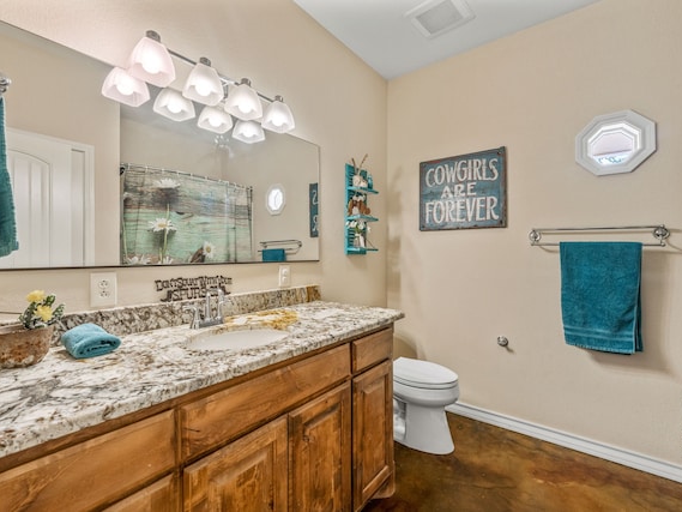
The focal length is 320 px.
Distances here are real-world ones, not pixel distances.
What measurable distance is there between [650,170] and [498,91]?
0.97 metres

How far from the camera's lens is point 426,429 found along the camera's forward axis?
1863 millimetres

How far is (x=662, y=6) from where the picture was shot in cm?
161

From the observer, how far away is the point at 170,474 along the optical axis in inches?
28.3

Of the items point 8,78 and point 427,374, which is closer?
point 8,78

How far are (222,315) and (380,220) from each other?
60.4 inches

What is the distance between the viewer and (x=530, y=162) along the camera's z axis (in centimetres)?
198

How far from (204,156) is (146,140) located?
0.23 metres

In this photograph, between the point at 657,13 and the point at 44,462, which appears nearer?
the point at 44,462

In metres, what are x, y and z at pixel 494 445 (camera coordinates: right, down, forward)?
(0.92, 1.13, 1.89)

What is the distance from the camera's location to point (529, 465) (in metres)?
1.71

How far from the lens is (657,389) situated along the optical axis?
1644mm

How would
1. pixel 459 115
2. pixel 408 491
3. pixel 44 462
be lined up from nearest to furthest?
pixel 44 462 < pixel 408 491 < pixel 459 115

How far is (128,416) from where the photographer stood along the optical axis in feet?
2.15

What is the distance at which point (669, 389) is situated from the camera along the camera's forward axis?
1.61 meters

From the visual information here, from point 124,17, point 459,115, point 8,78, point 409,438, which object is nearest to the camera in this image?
point 8,78

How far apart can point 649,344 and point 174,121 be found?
255 centimetres

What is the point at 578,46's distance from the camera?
6.00 feet

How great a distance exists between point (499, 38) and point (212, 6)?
5.76 feet

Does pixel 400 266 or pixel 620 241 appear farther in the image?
pixel 400 266

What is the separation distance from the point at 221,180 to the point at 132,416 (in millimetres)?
1074

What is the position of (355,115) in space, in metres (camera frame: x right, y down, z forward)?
(0.10, -1.00, 2.27)

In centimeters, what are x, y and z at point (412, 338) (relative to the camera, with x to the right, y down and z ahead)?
(56, 64, 247)
